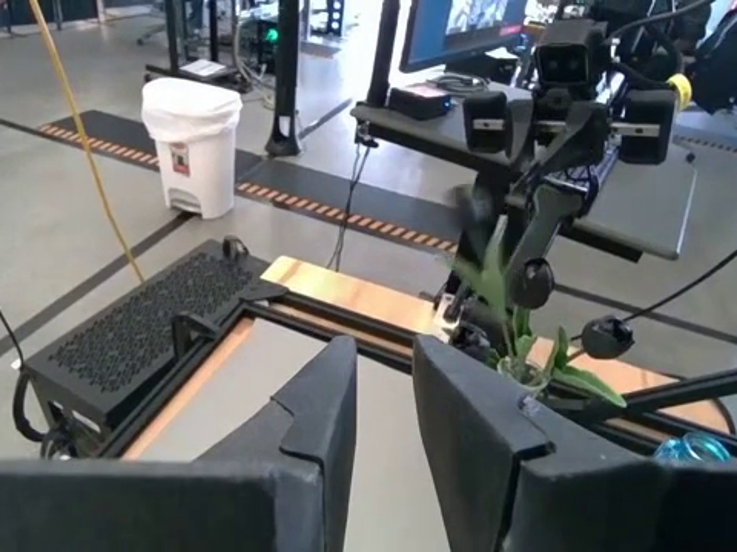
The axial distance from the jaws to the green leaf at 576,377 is 0.302 m.
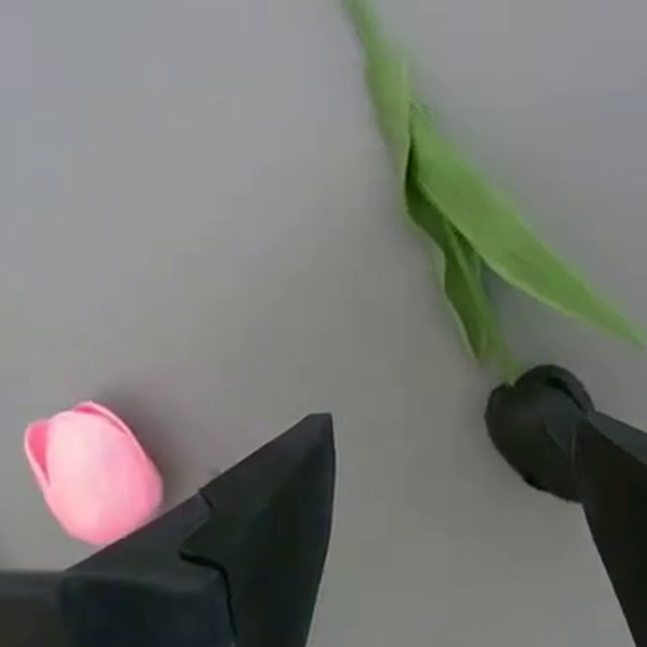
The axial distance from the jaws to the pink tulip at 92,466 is 0.066 m.
